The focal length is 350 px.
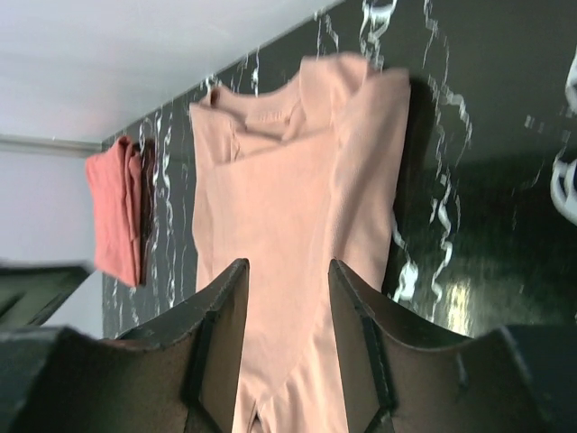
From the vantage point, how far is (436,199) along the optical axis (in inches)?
7.44

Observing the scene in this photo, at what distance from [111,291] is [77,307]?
0.429ft

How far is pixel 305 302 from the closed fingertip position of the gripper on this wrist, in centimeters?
10.8

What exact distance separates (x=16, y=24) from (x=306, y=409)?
36.7 cm

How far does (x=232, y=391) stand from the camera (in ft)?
0.35

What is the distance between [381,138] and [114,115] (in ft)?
1.61

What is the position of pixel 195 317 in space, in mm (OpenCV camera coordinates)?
(-24, 24, 86)

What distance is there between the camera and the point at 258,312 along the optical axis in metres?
0.29

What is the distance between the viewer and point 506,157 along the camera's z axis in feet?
0.54

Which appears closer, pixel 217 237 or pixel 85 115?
pixel 217 237

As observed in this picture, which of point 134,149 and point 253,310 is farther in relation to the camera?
point 134,149

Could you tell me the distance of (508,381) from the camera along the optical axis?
0.110 feet

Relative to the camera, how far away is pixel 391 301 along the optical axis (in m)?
0.10

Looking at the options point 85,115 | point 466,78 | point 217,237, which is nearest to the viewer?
point 466,78

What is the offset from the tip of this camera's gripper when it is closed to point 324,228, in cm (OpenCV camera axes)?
(2.1, -1.4, 6.3)

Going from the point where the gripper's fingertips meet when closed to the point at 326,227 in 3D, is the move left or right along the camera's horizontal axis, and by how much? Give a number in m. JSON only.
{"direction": "right", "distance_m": 0.022}

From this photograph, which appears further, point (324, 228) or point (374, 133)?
point (324, 228)

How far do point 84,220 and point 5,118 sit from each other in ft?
0.91

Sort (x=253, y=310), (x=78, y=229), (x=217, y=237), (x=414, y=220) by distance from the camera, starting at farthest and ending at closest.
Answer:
1. (x=78, y=229)
2. (x=217, y=237)
3. (x=253, y=310)
4. (x=414, y=220)

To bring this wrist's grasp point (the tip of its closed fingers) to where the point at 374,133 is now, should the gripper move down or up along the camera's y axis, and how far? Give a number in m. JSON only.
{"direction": "up", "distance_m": 0.066}

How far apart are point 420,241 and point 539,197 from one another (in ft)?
0.20

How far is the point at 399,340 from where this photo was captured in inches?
2.59

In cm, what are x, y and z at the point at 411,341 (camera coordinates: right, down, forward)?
(2.2, 2.3, 6.6)

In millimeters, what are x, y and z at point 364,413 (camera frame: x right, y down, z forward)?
(17, 45, 82)

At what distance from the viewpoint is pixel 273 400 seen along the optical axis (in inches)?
10.43

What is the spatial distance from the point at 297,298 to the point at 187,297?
22.2 cm

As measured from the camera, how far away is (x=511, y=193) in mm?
161
